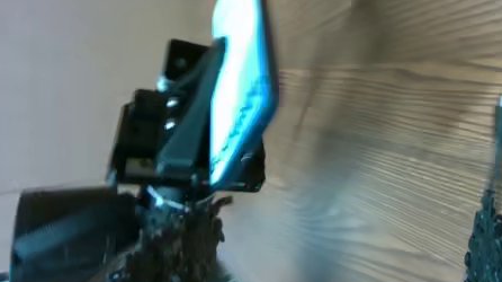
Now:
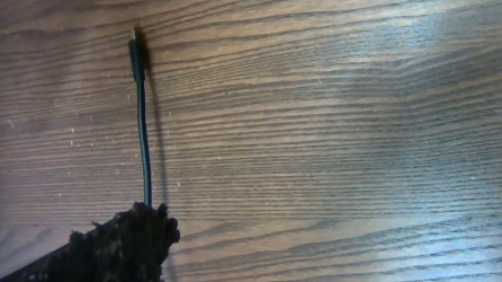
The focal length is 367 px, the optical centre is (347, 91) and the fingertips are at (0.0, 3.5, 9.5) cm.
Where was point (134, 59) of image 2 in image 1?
[499, 122]
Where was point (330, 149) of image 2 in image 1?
out of view
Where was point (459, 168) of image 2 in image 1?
out of view
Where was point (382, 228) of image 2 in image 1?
out of view
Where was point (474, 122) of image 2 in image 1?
out of view
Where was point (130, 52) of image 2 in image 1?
[492, 114]
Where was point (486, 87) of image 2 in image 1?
out of view
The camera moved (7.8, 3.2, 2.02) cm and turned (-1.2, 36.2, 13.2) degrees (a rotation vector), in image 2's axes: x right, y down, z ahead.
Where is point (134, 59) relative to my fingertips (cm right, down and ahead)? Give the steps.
Same point in image 1: (499, 122)
Lens distortion: small
Without the rotation = (499, 122) rotated by (1.2, -36.2, -13.2) degrees = (262, 106)
Parallax in x = 262 − 134 = 128 px
Pixels from centre = 262 − 347 = -85 px
Depth = (focal length × move right − pixels from centre × move ahead) ÷ parallax = (367 × 7.8 − (-85) × 2.02) ÷ 128 = (2862.6 − (-171.7)) ÷ 128 = 3034.3 ÷ 128 = 23.7 cm
Right of the camera = (x − centre x) × depth ÷ focal length = (134 − 347) × 23.7 ÷ 367 = -13.8 cm
Down from the camera = (y − centre y) × depth ÷ focal length = (59 − 91) × 23.7 ÷ 367 = -2.1 cm
Offset = (right, down, depth) − fingertips = (-13.8, -2.1, 23.7) − (0.0, 3.5, 9.5) = (-13.8, -5.6, 14.2) cm
Between the fingers? no
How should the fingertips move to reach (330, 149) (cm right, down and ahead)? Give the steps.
Same point in image 1: out of view, so can't triangulate
Depth ≈ 21.7 cm
Right of the camera = (x − centre x) × depth ÷ focal length = (330 − 347) × 21.7 ÷ 367 = -1.0 cm
Down from the camera = (y − centre y) × depth ÷ focal length = (149 − 91) × 21.7 ÷ 367 = 3.4 cm
Offset = (right, down, depth) − fingertips = (-1.0, 3.4, 21.7) − (0.0, 3.5, 9.5) = (-1.0, -0.1, 12.2) cm
Between the fingers? no
